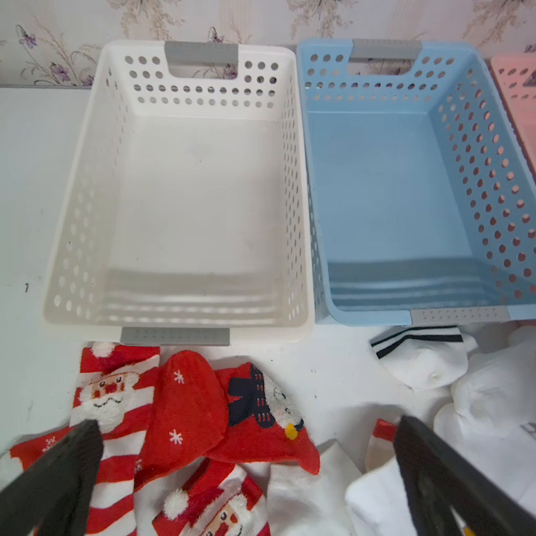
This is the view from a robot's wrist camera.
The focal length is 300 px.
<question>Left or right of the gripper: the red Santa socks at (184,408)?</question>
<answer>left</answer>
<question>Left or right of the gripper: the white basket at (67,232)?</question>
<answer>left</answer>
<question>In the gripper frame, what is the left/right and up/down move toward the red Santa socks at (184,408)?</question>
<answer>left 5.6 centimeters, down 13.1 centimeters</answer>
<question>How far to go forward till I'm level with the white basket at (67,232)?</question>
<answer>17.3 centimeters</answer>
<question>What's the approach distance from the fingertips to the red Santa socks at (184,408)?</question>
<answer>11.5 centimeters</answer>
